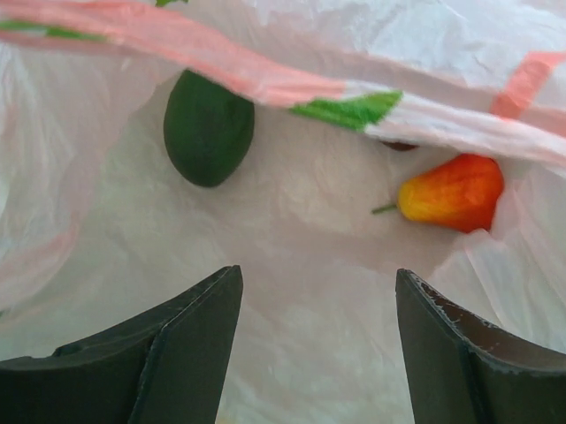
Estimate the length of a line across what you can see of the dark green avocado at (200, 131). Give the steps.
True size ≈ 5.4 cm
Edges: (166, 114), (245, 153)
Size in pixels = √((245 − 166)² + (153 − 114)²) = 88 px
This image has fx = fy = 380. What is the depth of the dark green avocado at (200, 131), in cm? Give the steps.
Distance from the camera = focal length × true size / size in pixels = 380 × 5.4 / 88 = 23.3 cm
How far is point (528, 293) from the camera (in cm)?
20.4
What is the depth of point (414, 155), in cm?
30.9
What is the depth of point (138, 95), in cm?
27.3
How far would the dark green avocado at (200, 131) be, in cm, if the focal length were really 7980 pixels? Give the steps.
Distance from the camera = focal length × true size / size in pixels = 7980 × 5.4 / 88 = 489.7 cm
